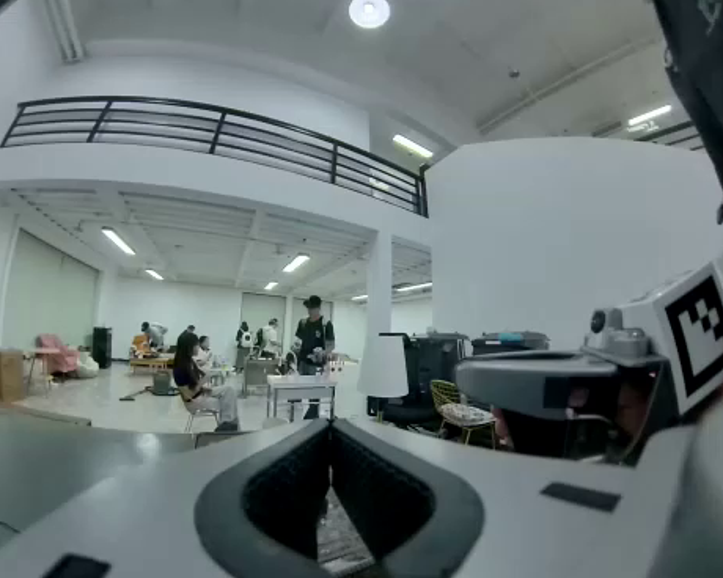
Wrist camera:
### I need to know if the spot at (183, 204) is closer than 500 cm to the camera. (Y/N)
Y.

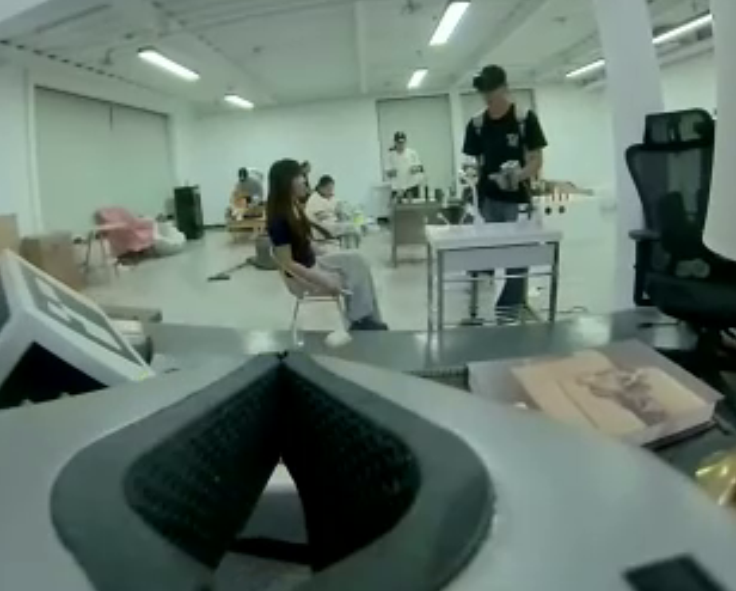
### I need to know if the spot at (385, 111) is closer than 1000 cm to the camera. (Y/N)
Y.

